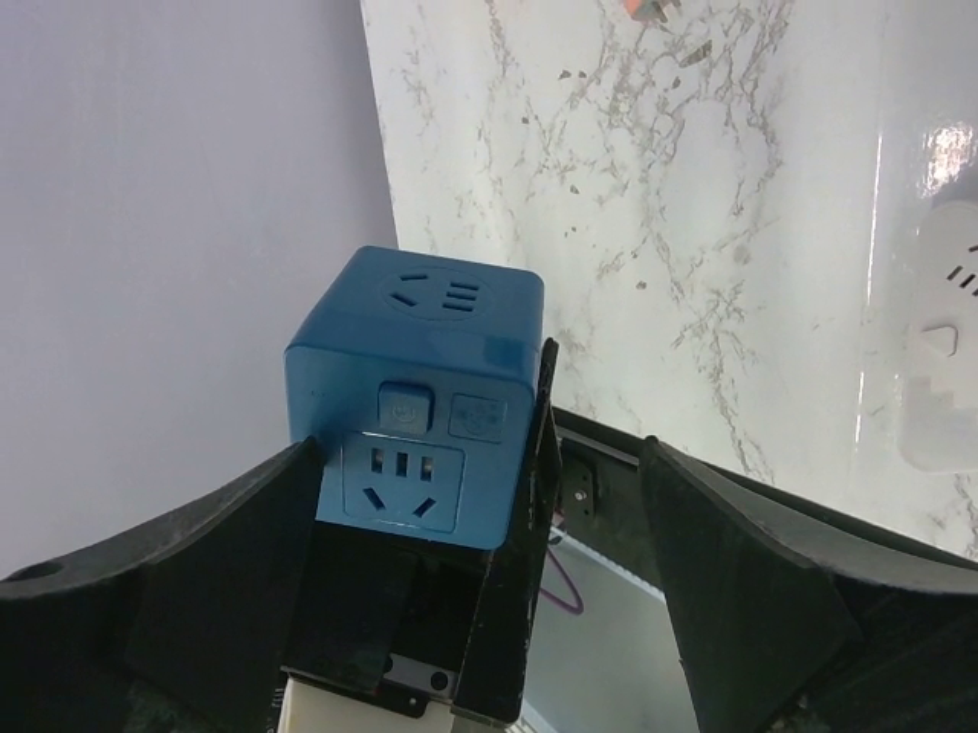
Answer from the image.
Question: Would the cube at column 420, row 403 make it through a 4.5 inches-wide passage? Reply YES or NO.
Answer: YES

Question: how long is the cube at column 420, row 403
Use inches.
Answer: About 3.2 inches

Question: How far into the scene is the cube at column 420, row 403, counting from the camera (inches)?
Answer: About 5.3 inches

